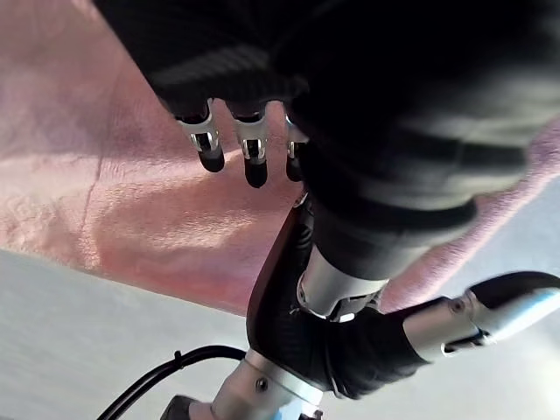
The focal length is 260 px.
Distance (point 540,397, point 276,372) (inches)	20.4
camera range to point 69,51 (inches)	6.0
shallower of point 27,105 and point 540,397	point 27,105
viewer distance to point 37,344 (inches)	13.8
